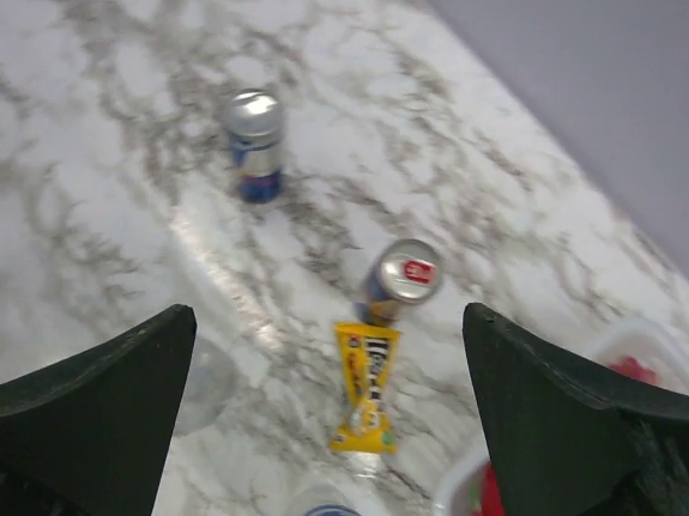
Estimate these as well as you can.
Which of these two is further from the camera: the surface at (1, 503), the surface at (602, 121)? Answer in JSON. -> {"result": "surface at (602, 121)"}
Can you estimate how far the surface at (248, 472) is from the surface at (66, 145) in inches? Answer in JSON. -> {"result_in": 15.0}
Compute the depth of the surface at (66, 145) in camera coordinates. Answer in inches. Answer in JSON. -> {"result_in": 19.4}
